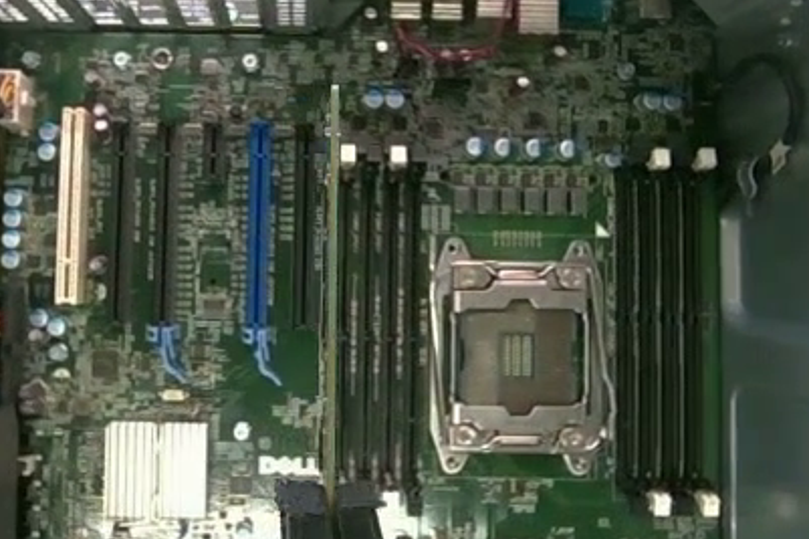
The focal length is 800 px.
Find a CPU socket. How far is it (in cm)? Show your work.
Location: (521, 362)
Edges: (520, 263), (520, 453)
Size in the image = 453 - 263 = 190 px
True size ≈ 8.3 cm
Depth = focal length * true size / size in the image = 800 * 8.3 / 190 = 34.9 cm
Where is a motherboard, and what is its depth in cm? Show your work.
Location: (352, 253)
Edges: (30, 317), (714, 303)
Size in the image = sqrt((714 - 30)^2 + (317 - 303)^2) = 684 px
True size ≈ 30.3 cm
Depth = focal length * true size / size in the image = 800 * 30.3 / 684 = 35.4 cm
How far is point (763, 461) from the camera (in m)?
0.321
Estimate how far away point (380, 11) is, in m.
0.361
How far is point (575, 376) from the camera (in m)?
0.350
